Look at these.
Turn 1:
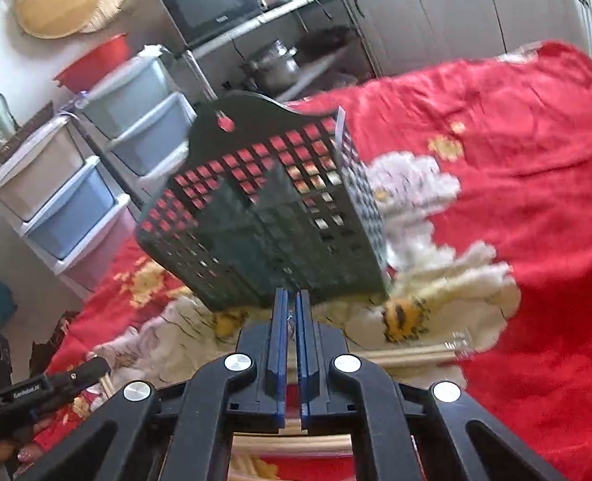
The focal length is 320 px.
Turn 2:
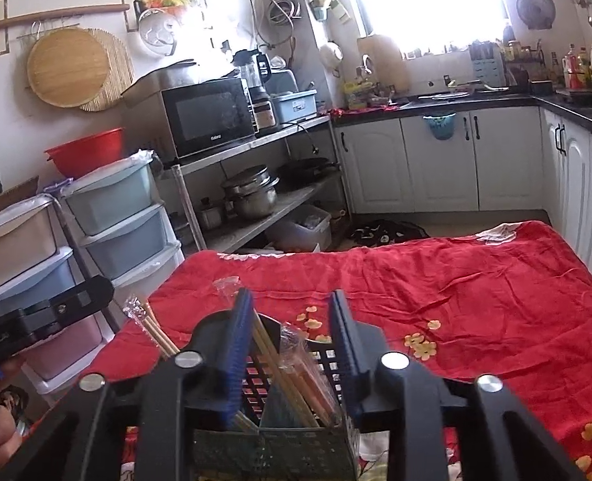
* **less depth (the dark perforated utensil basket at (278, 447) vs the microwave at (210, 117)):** the dark perforated utensil basket
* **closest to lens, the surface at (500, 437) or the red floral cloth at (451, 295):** the surface at (500, 437)
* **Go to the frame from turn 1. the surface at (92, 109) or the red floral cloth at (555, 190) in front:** the red floral cloth at (555, 190)
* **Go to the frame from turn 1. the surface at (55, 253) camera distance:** 30.0 inches
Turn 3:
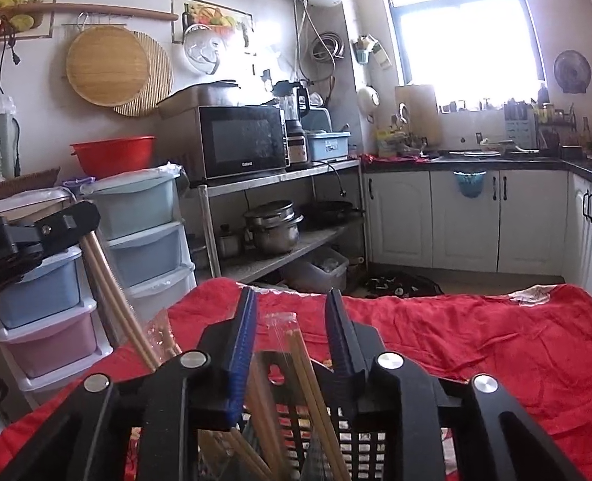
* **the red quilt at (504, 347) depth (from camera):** 13.5 inches
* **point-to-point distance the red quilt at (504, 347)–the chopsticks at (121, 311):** 16.9 inches
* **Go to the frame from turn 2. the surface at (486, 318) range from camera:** 13.4 inches
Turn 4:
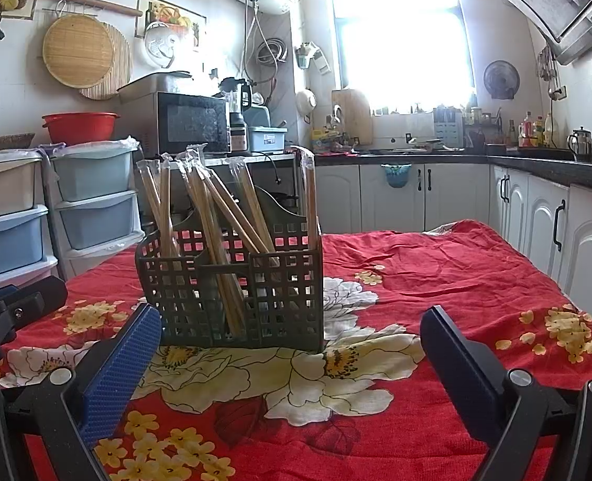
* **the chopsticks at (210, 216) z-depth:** 12.2 inches
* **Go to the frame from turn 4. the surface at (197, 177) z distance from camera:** 12.2 inches
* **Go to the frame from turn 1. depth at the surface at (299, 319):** 4.1 inches
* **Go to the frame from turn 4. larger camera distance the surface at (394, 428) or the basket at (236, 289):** the basket at (236, 289)
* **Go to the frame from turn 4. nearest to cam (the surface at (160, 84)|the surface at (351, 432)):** the surface at (351, 432)
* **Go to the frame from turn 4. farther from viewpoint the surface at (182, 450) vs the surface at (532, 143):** the surface at (532, 143)
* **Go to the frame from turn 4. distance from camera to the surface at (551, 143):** 56.1 inches
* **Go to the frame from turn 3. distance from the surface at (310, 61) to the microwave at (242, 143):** 49.4 inches
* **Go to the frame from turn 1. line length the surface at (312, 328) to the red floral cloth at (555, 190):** 9.4 inches
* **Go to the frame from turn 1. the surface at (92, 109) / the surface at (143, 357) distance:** 31.1 inches
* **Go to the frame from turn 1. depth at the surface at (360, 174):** 8.4 inches
